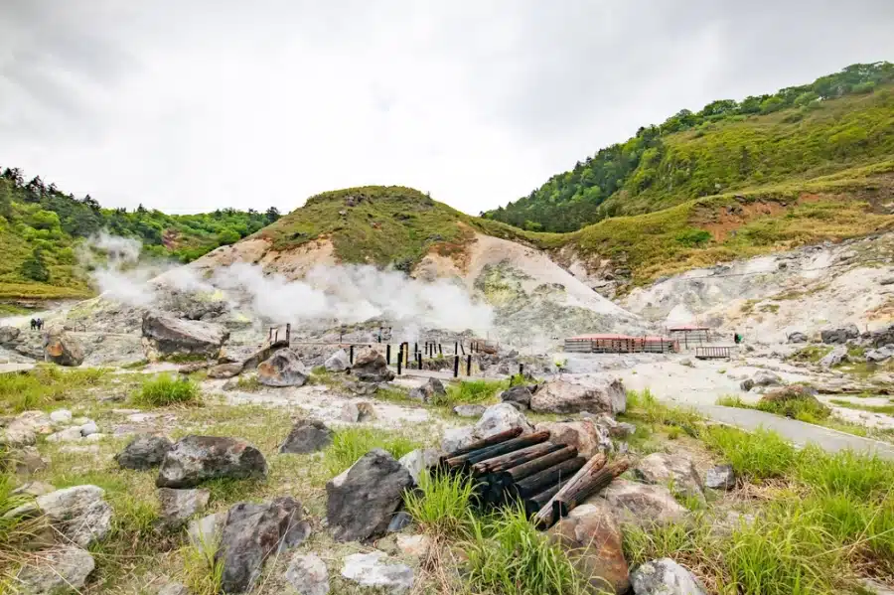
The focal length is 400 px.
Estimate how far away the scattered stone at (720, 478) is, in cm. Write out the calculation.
Edge pixels: (705, 477), (736, 477)
Actual size ≈ 36.3 cm
Size in pixels = 736 − 705 = 31 px
Distance = focal length × actual size ÷ size in pixels = 400 × 36.3 ÷ 31 = 468.4 cm
